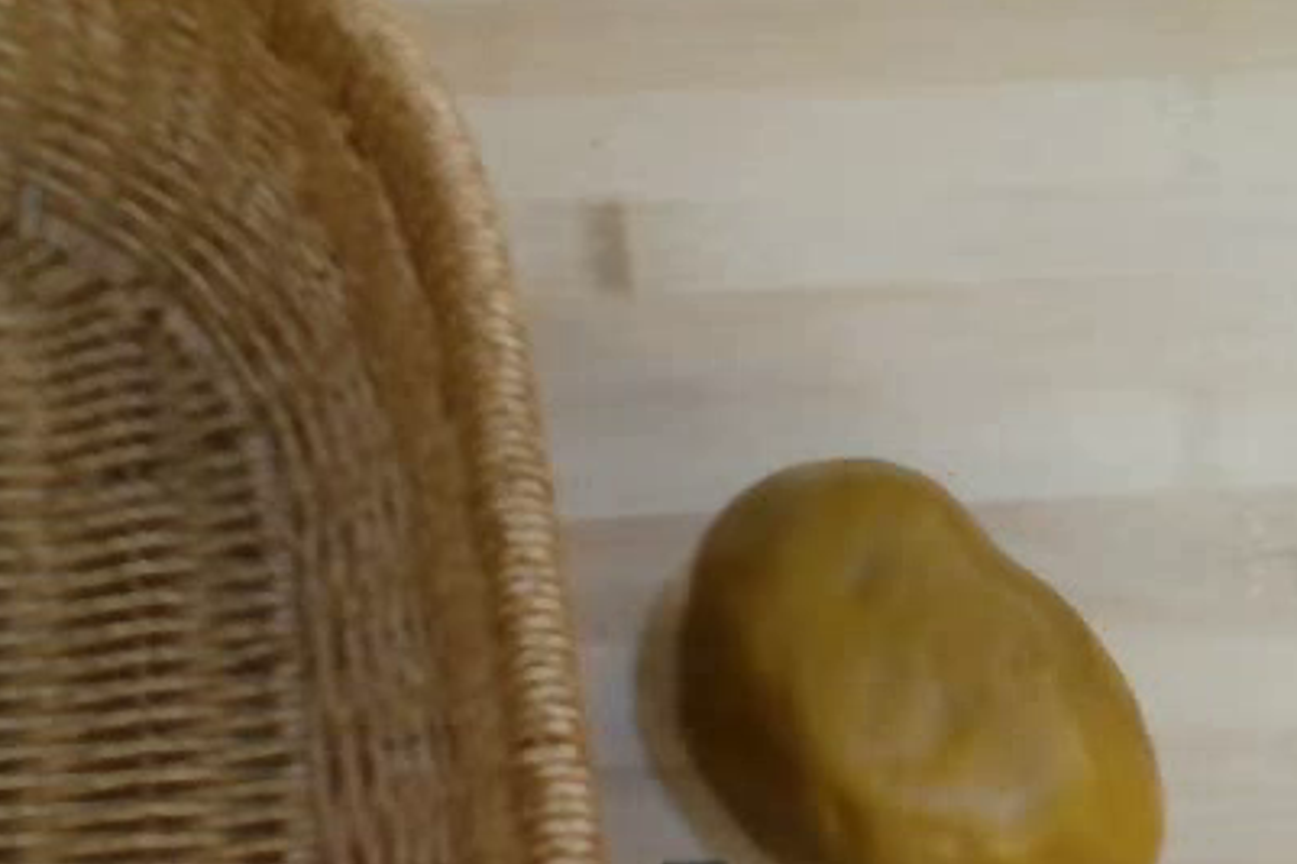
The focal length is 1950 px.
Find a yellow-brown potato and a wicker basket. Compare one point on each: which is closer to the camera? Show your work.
Yellow-brown potato: at (910, 723), depth ≈ 29.8 cm
Wicker basket: at (257, 781), depth ≈ 33.3 cm
Depths: 29.8 < 33.3
Answer: yellow-brown potato
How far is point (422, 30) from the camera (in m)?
0.41
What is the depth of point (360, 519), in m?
0.35
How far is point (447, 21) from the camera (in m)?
0.41
